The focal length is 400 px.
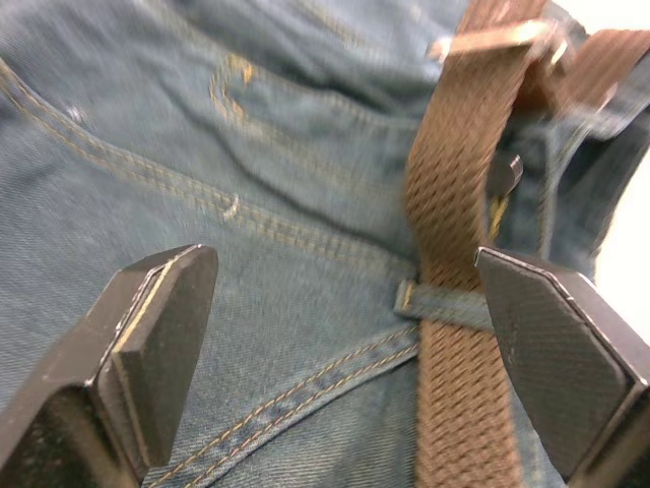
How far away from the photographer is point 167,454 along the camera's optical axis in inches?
2.89

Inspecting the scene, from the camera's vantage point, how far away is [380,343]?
15.2 centimetres

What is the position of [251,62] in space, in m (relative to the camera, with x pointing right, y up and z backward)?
(-0.036, 0.093, -0.207)

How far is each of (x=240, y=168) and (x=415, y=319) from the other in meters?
0.10

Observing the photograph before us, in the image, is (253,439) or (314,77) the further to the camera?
(314,77)

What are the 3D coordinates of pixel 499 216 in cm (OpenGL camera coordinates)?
(7.4, 1.1, -16.5)

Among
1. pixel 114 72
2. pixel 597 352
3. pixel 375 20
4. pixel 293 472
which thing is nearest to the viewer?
pixel 597 352

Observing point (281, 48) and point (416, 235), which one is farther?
point (281, 48)

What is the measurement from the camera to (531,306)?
7.9 centimetres

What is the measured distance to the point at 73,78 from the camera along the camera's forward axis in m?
0.19

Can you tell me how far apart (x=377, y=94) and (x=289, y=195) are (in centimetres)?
8.0

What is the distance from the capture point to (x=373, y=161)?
0.621ft

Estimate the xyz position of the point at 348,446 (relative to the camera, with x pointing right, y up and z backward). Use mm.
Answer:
(9, -69, -136)

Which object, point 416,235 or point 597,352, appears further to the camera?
point 416,235

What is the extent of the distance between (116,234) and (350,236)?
0.313 feet

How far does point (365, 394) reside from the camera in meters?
0.14

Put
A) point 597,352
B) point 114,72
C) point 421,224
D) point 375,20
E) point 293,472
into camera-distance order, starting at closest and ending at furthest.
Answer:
point 597,352
point 293,472
point 421,224
point 114,72
point 375,20

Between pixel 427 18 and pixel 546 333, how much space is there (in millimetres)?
260

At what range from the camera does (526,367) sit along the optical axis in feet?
0.27

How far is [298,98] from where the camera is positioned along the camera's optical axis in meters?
0.20

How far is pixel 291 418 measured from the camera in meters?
0.14

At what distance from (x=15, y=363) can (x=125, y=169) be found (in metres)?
0.09
